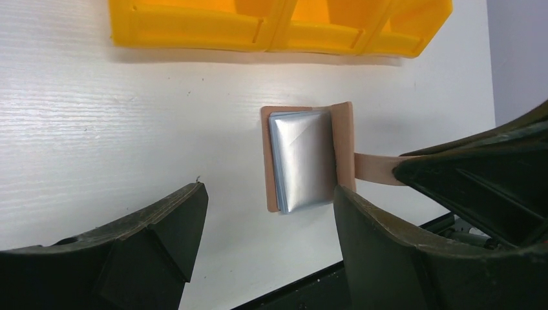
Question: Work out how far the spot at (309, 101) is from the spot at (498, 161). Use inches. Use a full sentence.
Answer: The Euclidean distance from the spot at (309, 101) to the spot at (498, 161) measures 7.3 inches.

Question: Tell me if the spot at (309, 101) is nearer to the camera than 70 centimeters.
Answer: yep

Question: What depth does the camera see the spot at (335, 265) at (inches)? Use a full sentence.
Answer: The z-distance from the camera to the spot at (335, 265) is 12.8 inches.

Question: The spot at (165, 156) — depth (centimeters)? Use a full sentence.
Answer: The spot at (165, 156) lies at roughly 22.2 centimeters from the camera.

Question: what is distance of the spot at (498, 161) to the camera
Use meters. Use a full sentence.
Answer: Relative to the camera, the spot at (498, 161) sits at a depth of 0.161 meters.

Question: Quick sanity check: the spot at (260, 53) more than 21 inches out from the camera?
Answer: nope

